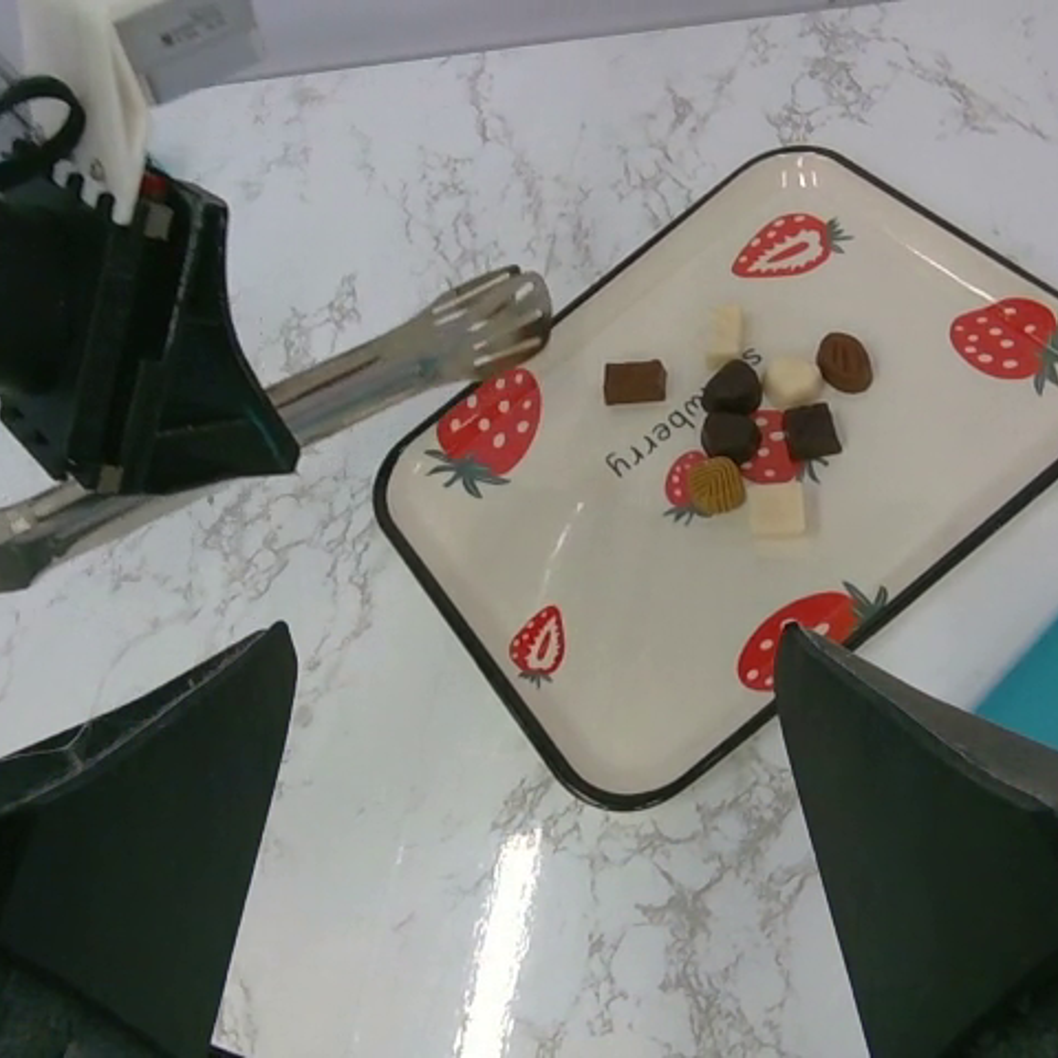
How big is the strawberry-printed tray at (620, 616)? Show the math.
Real size ≈ 35.4 cm
Edge pixels: (480, 664), (992, 253)
Size in the image = sqrt((992 - 480)^2 + (664 - 253)^2) = 657 px
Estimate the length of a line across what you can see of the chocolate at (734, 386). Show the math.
Real size ≈ 3.0 cm
Edge pixels: (706, 386), (761, 386)
Size in the image = 761 - 706 = 55 px
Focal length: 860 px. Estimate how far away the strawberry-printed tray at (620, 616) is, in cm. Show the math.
Depth = focal length * real size / size in the image = 860 * 35.4 / 657 = 46.3 cm
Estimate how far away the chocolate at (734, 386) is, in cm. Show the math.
Depth = focal length * real size / size in the image = 860 * 3.0 / 55 = 46.9 cm
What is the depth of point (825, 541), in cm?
43.7
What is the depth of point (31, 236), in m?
0.234
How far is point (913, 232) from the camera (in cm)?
48.9
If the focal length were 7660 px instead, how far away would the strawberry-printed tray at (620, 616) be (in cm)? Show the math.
Depth = focal length * real size / size in the image = 7660 * 35.4 / 657 = 412.7 cm
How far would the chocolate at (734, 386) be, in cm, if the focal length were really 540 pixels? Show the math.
Depth = focal length * real size / size in the image = 540 * 3.0 / 55 = 29.5 cm
